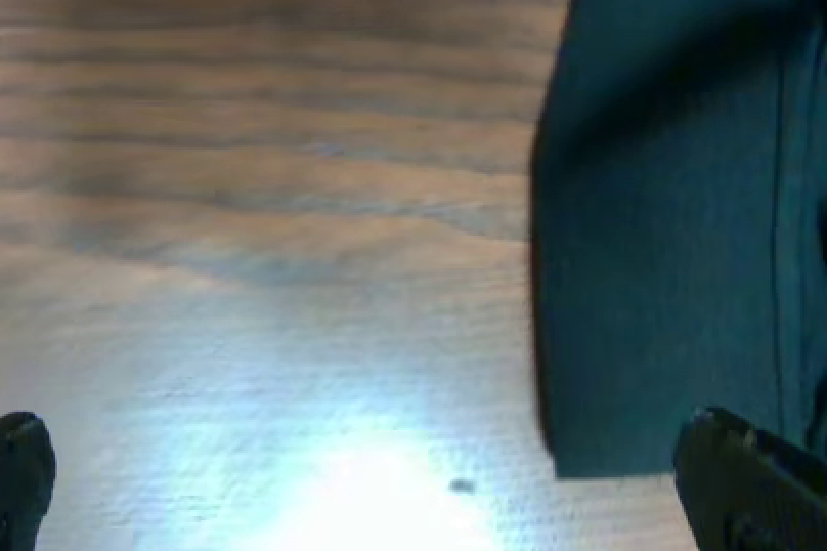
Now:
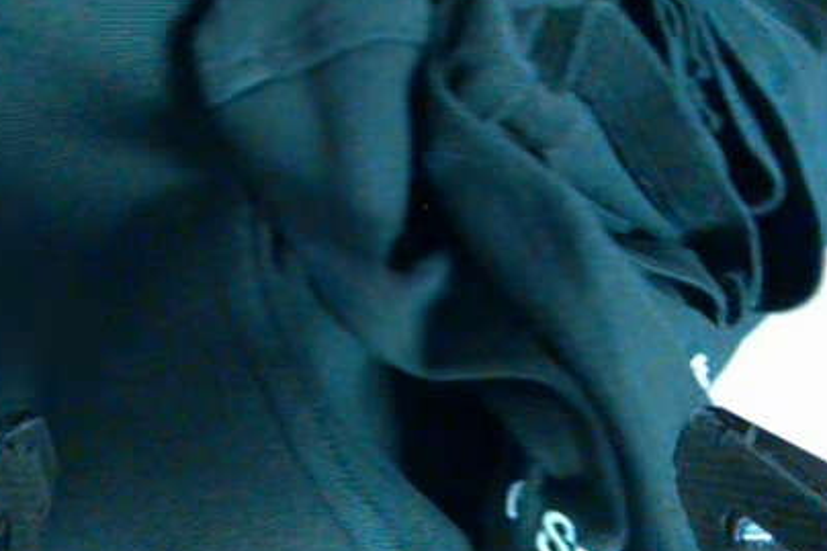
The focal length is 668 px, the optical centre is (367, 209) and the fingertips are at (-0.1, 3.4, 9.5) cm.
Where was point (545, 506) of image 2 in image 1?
out of view
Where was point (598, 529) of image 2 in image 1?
out of view
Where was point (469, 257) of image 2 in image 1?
out of view
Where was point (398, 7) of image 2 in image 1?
out of view
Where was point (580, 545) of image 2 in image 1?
out of view
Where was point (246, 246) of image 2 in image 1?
[809, 58]
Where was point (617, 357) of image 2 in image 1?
out of view
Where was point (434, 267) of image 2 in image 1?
out of view
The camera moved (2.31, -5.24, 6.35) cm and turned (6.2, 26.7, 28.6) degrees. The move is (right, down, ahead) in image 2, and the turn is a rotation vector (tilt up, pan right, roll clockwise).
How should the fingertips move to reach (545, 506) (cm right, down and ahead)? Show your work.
In image 1: out of view, so can't triangulate
Depth by eye: about 13.2 cm
Right of the camera = (x - centre x) * depth / focal length = (545 - 367) * 13.2 / 668 = 3.5 cm
Down from the camera = (y - centre y) * depth / focal length = (506 - 209) * 13.2 / 668 = 5.9 cm
Offset = (right, down, depth) - fingertips = (3.5, 5.9, 13.2) - (-0.1, 3.4, 9.5) = (3.6, 2.5, 3.7) cm
Would closing now pinch that exact spot? no
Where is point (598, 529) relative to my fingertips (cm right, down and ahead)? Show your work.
In image 1: out of view, so can't triangulate
Depth by eye: about 12.6 cm
Right of the camera = (x - centre x) * depth / focal length = (598 - 367) * 12.6 / 668 = 4.4 cm
Down from the camera = (y - centre y) * depth / focal length = (529 - 209) * 12.6 / 668 = 6.0 cm
Offset = (right, down, depth) - fingertips = (4.4, 6.0, 12.6) - (-0.1, 3.4, 9.5) = (4.5, 2.6, 3.1) cm
Would closing now pinch that exact spot? no
